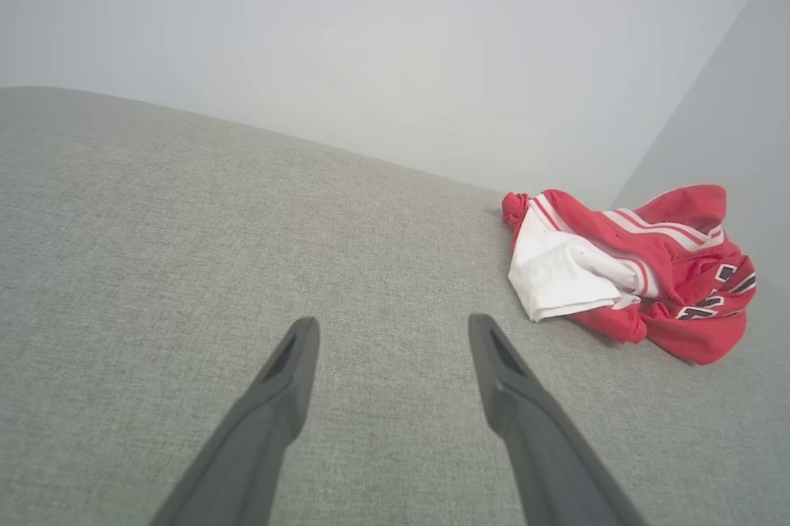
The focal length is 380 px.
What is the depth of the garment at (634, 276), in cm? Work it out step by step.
Physical size ≈ 17.5 cm
Edge pixels: (510, 280), (754, 273)
Size in the image = √((754 - 510)² + (280 - 273)²) = 244 px
Distance from the camera = focal length × physical size / size in the image = 380 × 17.5 / 244 = 27.3 cm
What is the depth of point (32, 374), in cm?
16.0
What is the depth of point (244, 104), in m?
0.582
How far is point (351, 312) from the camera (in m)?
0.231
